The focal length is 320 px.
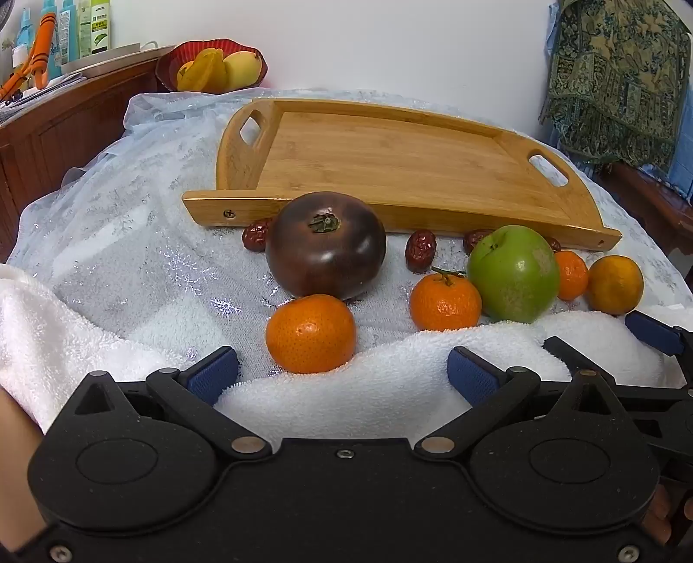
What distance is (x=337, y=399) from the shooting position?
0.119 metres

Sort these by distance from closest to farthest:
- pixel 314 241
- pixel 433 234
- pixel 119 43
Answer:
pixel 314 241 → pixel 433 234 → pixel 119 43

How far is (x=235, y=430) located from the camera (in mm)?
64

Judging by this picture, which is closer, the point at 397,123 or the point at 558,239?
the point at 558,239

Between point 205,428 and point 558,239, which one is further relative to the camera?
point 558,239

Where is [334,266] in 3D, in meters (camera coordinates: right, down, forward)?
(-0.005, -0.003, 0.152)

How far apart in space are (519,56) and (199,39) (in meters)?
0.766

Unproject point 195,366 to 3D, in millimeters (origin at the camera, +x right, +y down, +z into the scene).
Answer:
(-54, 34, 104)

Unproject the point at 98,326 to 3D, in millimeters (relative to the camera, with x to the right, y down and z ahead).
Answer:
(-144, 32, 147)

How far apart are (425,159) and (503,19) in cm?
61.6

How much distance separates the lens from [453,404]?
12.4cm

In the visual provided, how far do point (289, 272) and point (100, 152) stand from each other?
0.389 meters

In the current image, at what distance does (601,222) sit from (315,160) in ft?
0.923

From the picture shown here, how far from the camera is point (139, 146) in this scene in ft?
1.035

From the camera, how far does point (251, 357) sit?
0.147m

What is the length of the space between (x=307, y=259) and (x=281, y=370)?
0.177ft

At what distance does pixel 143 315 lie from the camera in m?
0.157

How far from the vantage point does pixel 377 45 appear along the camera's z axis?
59.0cm

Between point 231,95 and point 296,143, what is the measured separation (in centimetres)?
21.2

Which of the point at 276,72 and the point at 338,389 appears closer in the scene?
the point at 338,389

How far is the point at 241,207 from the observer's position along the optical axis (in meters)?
0.195

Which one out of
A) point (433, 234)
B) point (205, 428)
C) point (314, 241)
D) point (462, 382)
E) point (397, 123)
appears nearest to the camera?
point (205, 428)

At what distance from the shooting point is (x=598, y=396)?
0.224 ft
